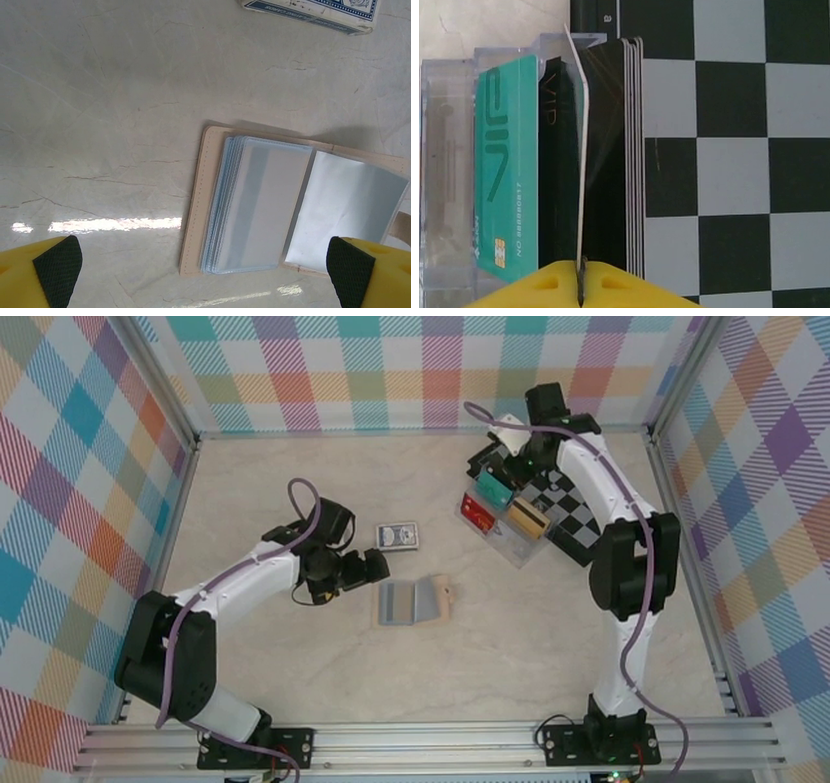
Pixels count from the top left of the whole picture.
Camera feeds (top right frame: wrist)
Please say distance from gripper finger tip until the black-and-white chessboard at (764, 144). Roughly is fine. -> Around 16 centimetres to the black-and-white chessboard at (764, 144).
